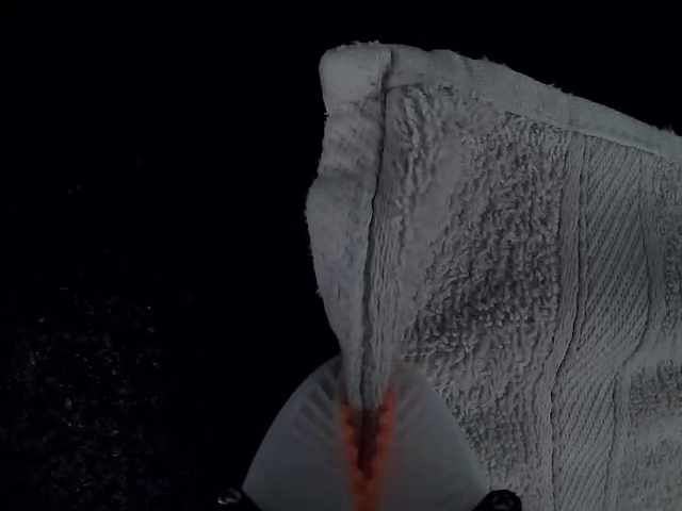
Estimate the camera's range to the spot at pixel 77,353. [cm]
12.5cm
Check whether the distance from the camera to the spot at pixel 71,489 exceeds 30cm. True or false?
false
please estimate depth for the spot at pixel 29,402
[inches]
4.8in
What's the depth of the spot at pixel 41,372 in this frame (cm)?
12.3cm
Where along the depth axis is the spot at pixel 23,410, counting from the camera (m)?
0.123m
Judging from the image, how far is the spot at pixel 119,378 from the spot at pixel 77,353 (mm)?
13mm
